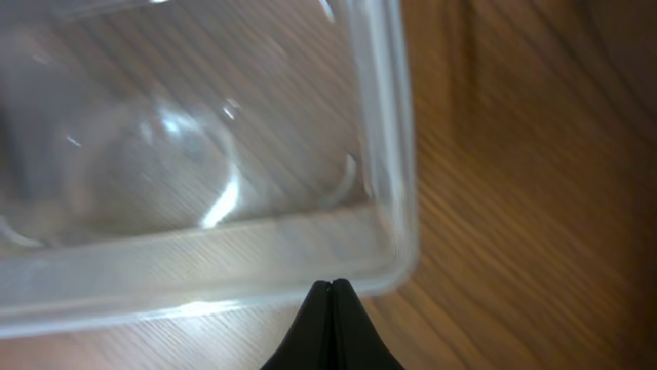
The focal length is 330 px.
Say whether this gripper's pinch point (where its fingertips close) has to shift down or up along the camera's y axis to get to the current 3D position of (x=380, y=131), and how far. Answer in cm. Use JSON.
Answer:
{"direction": "up", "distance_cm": 6.9}

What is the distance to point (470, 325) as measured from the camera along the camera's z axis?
23.3cm

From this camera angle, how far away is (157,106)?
230 mm

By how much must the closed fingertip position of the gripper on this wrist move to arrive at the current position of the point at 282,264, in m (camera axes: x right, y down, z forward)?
(-0.030, 0.023, 0.143)

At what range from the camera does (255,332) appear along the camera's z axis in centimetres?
24.8

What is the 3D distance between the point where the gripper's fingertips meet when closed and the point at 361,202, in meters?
0.14

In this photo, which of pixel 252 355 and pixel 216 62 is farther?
pixel 252 355

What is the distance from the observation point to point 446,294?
0.23 meters

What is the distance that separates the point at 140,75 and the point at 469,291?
272 mm

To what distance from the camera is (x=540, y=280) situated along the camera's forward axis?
0.736 feet

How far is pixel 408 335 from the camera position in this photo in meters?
0.24

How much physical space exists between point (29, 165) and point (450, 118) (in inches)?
11.94

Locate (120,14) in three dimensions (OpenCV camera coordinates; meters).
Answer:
(-0.139, -0.114, 0.224)

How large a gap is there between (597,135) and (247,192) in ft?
0.76

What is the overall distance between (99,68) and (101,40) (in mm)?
19

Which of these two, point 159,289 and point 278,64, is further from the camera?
point 159,289

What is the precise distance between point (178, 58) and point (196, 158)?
0.226 feet

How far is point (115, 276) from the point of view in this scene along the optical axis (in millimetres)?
251

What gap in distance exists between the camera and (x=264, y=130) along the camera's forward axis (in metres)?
0.23

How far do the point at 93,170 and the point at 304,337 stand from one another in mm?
247

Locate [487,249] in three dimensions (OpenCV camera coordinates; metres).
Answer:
(0.109, 0.044, 0.224)

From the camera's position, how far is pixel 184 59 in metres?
0.22

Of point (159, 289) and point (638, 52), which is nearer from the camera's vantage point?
point (638, 52)

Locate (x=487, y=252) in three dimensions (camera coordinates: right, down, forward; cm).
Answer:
(10.9, 4.6, 22.4)

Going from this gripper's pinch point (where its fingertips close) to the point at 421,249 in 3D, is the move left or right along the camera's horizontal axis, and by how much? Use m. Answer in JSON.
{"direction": "right", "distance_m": 0.066}
